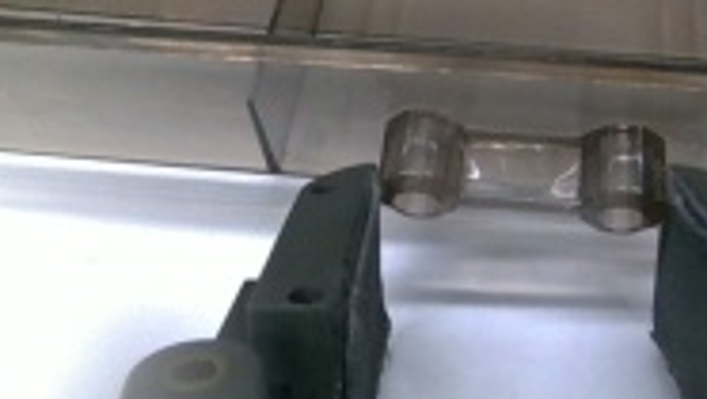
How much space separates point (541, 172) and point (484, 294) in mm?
27

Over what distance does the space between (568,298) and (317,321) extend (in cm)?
5.4

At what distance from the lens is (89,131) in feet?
0.389

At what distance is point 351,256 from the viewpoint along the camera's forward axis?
77mm

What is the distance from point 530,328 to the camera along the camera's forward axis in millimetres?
110

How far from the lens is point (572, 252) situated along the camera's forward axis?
0.375ft

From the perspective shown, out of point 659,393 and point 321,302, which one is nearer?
point 321,302

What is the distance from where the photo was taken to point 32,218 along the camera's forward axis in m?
0.129

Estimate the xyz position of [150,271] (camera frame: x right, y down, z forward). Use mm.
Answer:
(-28, 10, 122)

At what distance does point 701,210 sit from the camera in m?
0.079

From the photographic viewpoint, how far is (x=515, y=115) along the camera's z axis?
0.299 feet

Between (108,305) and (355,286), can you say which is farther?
(108,305)

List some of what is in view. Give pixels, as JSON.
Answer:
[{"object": "clear handle", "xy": [515, 169]}]

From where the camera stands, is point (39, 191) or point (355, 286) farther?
point (39, 191)

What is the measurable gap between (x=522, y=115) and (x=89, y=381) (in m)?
0.067

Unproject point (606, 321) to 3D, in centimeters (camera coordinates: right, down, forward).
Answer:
(3.4, 1.6, 10.9)

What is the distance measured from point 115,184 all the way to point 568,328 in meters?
0.066

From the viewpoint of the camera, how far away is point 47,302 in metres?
0.121
